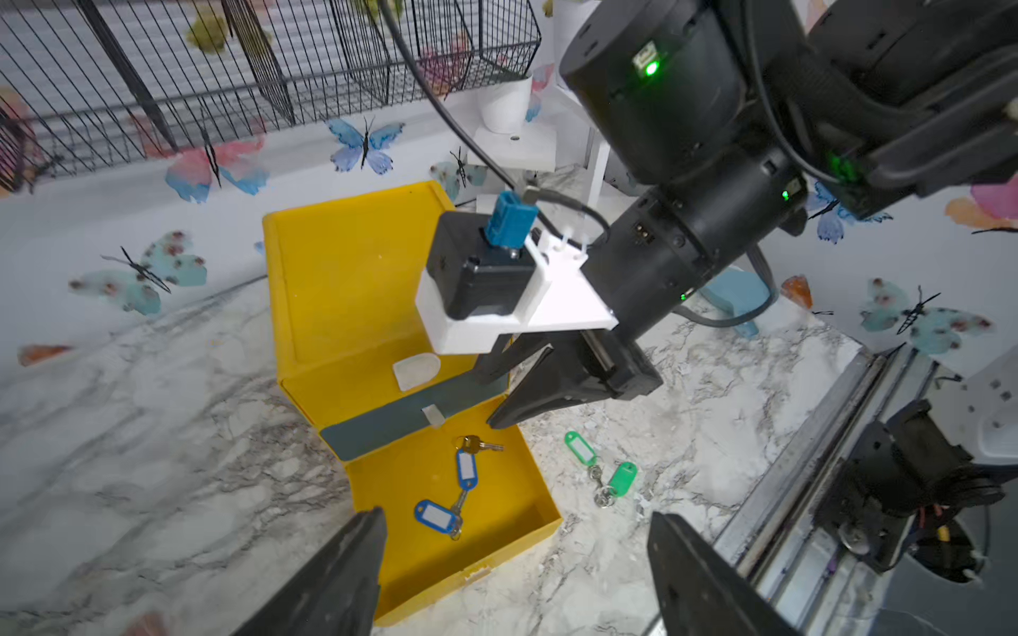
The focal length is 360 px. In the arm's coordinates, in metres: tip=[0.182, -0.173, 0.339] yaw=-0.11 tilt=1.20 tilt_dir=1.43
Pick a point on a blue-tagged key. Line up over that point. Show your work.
Blue-tagged key: at (464, 460)
Spot straight below the gripper: (487, 623)
Offset right in the picture ≈ -0.035 m
Offset up in the picture ≈ 0.146 m
Picture right, in the arm's axes = (cos(yaw), sin(yaw)) = (cos(-0.11), sin(-0.11)) = (0.994, -0.110)
Picture up, in the arm's axes = (-sin(yaw), cos(yaw)) = (0.110, 0.994)
Move = offset right × picture right + offset up × picture up = -0.035 × (0.994, -0.110) + 0.146 × (0.110, 0.994) = (-0.019, 0.149) m
Target = tip + move = (0.182, -0.173) + (-0.019, 0.149) = (0.163, -0.024) m
Length of the move = √((-0.019)² + 0.149²) = 0.150 m
Lined up before moving (within 0.02 m)? 0.150 ≥ 0.02, so no
